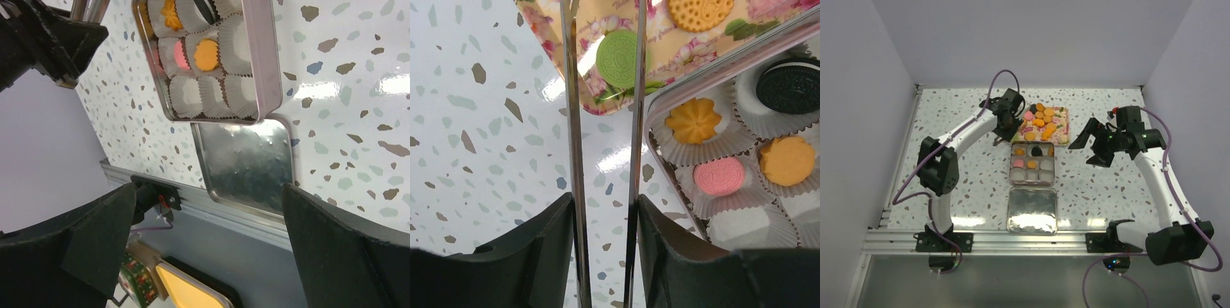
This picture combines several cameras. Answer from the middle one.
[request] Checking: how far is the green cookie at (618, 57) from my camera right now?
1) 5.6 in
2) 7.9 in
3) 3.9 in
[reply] 2
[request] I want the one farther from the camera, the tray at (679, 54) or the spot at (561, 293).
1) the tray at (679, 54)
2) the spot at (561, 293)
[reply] 1
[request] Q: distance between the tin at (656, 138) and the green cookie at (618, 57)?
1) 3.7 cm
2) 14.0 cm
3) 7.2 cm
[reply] 3
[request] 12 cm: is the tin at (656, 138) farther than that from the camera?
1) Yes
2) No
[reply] 1
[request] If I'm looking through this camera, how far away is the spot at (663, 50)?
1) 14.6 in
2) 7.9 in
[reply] 2
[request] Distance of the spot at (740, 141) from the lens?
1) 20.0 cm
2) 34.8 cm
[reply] 1
